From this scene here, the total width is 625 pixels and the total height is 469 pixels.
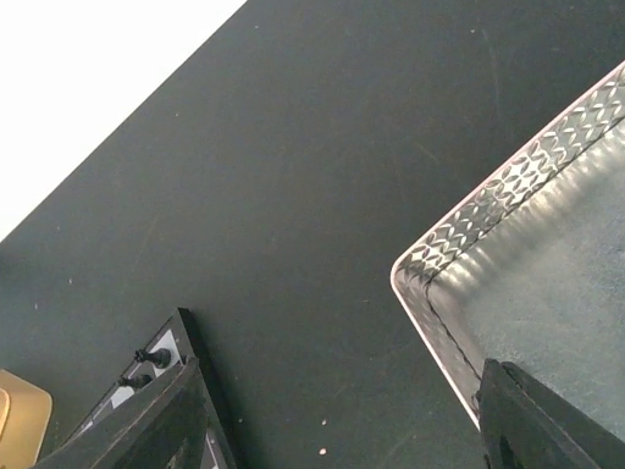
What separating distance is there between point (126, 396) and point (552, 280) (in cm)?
36.7

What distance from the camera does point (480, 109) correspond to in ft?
1.018

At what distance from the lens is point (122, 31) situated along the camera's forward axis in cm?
58.5

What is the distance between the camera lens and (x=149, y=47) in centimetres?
61.0

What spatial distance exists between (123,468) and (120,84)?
2.192 ft

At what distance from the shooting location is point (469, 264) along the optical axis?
28.2 cm

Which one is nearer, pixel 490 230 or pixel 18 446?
pixel 490 230

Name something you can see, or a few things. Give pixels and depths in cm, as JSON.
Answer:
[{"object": "pink-rimmed tin", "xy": [518, 175], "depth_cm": 24.7}]

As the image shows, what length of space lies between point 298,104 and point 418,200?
0.545ft

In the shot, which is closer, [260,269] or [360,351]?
[360,351]

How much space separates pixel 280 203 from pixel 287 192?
1.1cm

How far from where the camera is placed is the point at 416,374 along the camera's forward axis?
0.285 m

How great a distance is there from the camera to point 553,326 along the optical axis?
0.799ft

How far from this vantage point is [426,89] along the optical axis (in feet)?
1.126

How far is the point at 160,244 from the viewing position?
0.501 metres

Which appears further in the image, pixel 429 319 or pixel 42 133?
pixel 42 133

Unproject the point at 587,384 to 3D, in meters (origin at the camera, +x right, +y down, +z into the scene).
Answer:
(0.134, 0.073, 0.227)

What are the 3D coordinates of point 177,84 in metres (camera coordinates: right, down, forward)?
(-0.165, -0.183, 0.586)
